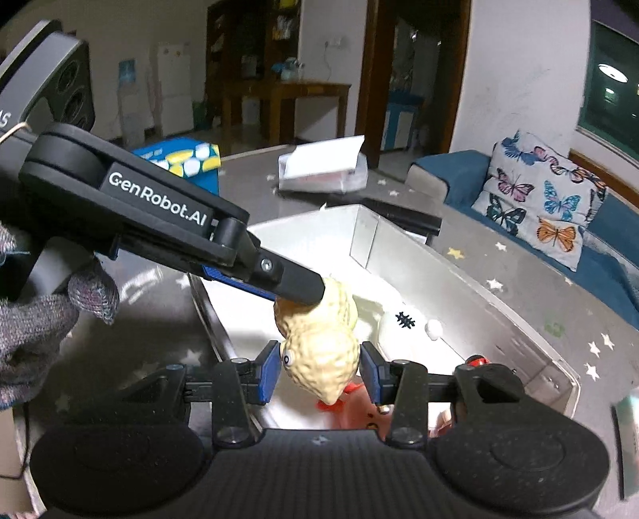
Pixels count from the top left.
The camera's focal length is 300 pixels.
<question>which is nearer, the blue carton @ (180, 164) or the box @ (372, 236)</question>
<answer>Going with the box.</answer>
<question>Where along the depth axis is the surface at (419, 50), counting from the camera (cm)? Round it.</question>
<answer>The surface at (419, 50) sits about 286 cm away.</answer>
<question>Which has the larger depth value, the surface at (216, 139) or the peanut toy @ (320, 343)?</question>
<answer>The surface at (216, 139), by depth.</answer>
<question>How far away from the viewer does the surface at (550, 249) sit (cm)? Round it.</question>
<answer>Depth: 105 cm.</answer>
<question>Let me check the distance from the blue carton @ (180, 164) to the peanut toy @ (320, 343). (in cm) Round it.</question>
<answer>The distance is about 36 cm.</answer>
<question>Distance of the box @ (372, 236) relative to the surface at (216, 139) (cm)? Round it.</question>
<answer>About 369 cm.</answer>
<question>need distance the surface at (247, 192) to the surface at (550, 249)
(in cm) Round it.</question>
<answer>Somewhere around 131 cm.</answer>
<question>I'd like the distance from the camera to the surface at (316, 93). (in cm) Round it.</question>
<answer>Maybe 201 cm.</answer>
